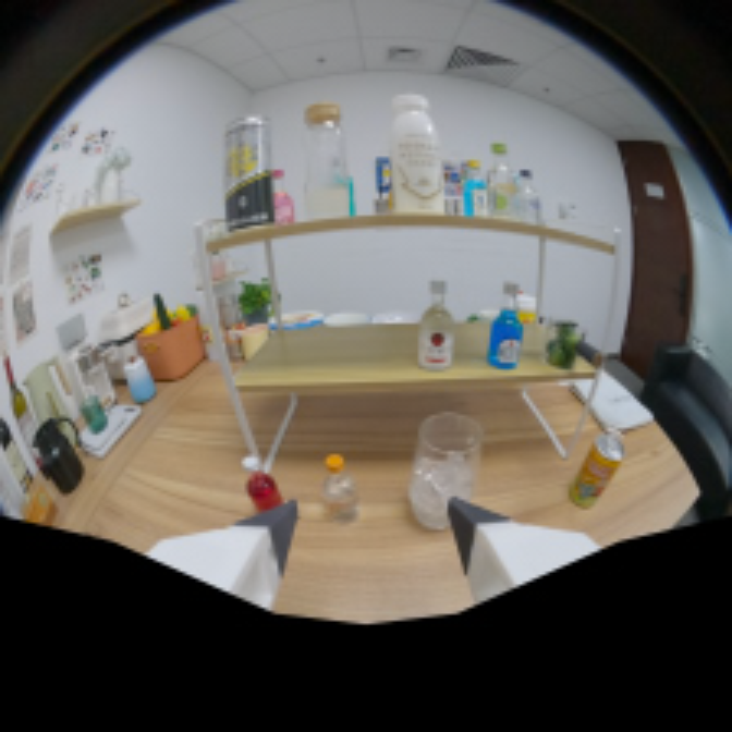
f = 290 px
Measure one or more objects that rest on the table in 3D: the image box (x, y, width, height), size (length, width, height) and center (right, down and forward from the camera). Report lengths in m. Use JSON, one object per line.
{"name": "clear bottle with orange cap", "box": [324, 454, 35, 69], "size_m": [0.037, 0.025, 0.097], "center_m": [-0.028, 0.145, 0.299]}
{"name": "clear glass pitcher", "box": [408, 412, 76, 117], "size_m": [0.067, 0.065, 0.134], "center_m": [0.083, 0.125, 0.284]}

